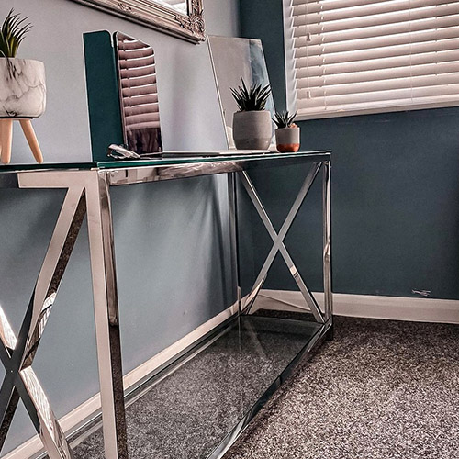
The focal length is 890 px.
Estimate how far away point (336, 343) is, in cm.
369.4
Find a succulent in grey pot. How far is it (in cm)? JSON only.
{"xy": [251, 117], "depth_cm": 324.8}
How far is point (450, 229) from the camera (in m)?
3.889
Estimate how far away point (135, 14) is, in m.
3.138
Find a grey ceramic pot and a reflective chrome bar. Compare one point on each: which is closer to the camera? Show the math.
Grey ceramic pot: pixel (252, 129), depth ≈ 325.3 cm
Reflective chrome bar: pixel (206, 168), depth ≈ 251.7 cm
Compare the depths: 251.7 < 325.3
Closer: reflective chrome bar
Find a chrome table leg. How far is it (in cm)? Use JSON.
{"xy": [328, 240], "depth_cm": 365.0}
